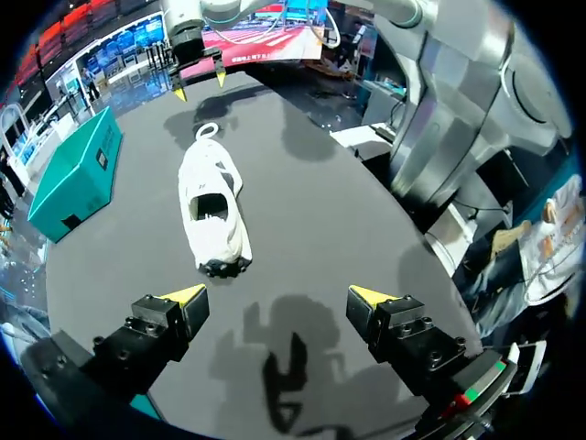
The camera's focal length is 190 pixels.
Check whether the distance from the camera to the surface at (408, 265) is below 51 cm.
yes

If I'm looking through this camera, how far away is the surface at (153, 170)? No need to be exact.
roughly 40 cm

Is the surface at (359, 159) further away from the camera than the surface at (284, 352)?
yes

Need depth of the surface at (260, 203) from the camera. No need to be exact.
roughly 36 cm

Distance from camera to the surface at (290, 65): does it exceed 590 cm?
no

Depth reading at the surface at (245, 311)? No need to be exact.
roughly 26 cm

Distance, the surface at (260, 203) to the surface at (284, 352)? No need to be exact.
roughly 26 cm

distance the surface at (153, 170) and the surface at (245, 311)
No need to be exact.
roughly 40 cm

